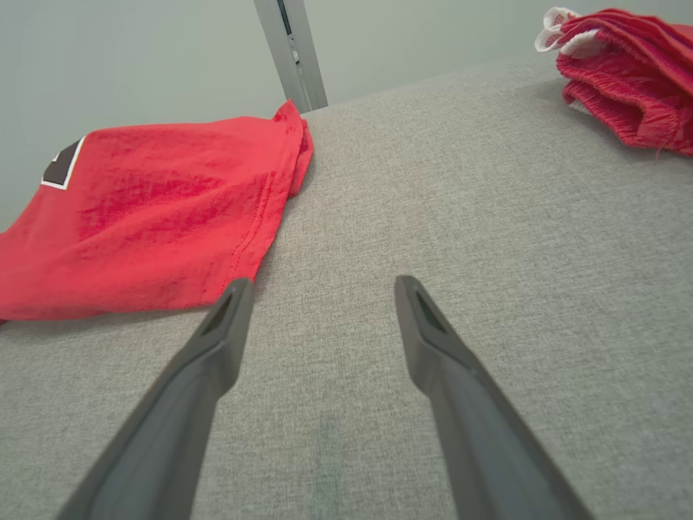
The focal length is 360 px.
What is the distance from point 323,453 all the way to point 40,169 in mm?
912

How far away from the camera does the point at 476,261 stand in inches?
7.52

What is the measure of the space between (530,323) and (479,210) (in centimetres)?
7.7

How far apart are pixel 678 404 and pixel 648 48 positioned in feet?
0.632

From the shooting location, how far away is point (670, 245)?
0.177 metres

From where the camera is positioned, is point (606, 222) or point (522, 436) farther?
point (606, 222)

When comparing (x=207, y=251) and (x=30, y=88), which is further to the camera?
(x=30, y=88)

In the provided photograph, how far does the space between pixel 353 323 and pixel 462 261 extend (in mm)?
66

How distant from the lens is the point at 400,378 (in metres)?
0.158

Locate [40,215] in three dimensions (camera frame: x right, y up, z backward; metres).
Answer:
(-0.206, 0.030, -0.216)

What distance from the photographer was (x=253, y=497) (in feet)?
0.455

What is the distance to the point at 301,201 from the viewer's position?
10.08 inches

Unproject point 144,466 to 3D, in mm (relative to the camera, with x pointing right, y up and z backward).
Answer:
(-33, -34, -55)

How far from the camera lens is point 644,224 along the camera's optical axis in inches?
7.38

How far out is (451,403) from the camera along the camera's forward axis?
7.2cm

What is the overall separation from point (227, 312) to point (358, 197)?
171mm

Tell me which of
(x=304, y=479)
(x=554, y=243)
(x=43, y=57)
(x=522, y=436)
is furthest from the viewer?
(x=43, y=57)

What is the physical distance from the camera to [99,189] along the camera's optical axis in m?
0.214

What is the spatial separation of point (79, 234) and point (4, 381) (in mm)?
105

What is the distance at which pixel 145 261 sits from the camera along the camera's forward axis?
0.662ft

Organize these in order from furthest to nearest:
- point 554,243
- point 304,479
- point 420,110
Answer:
point 420,110
point 554,243
point 304,479

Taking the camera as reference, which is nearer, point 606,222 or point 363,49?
point 606,222

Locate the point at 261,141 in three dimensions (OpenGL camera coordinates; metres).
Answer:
(-0.067, 0.095, -0.278)
